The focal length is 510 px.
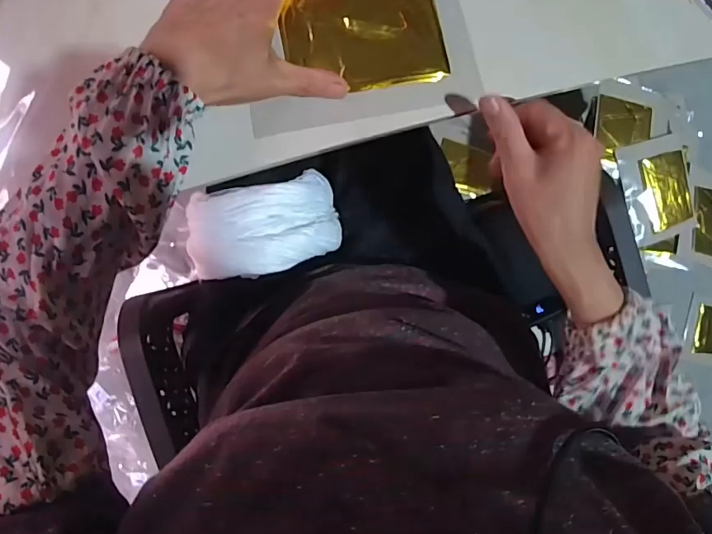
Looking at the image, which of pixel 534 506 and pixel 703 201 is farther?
pixel 703 201

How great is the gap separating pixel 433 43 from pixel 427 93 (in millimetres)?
37

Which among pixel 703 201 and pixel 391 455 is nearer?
pixel 391 455

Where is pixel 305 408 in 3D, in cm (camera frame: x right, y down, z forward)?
(-3.1, 8.8, 30.3)

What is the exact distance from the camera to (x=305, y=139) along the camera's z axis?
1.073ft

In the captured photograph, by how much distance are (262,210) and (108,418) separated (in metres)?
0.930

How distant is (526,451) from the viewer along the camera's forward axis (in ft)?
0.828

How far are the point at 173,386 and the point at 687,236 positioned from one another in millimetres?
946

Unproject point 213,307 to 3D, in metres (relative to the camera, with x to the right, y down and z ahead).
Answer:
(-0.153, 0.046, 0.532)

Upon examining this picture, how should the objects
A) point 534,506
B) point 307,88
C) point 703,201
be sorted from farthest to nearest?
point 703,201, point 307,88, point 534,506

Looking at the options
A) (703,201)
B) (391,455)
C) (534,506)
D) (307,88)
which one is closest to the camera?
(534,506)

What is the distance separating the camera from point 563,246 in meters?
0.316

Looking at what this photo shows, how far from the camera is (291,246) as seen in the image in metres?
0.504

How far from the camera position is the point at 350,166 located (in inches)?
20.79

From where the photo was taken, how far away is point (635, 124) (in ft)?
2.756

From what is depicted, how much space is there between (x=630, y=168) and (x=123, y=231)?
874 millimetres

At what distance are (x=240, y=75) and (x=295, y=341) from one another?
0.671 feet

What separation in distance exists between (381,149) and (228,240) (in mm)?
184

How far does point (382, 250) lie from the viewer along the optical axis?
52.0 cm

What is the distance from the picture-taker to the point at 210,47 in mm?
269

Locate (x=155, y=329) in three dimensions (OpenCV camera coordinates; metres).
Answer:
(-0.207, 0.069, 0.496)

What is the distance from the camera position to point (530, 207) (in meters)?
0.313
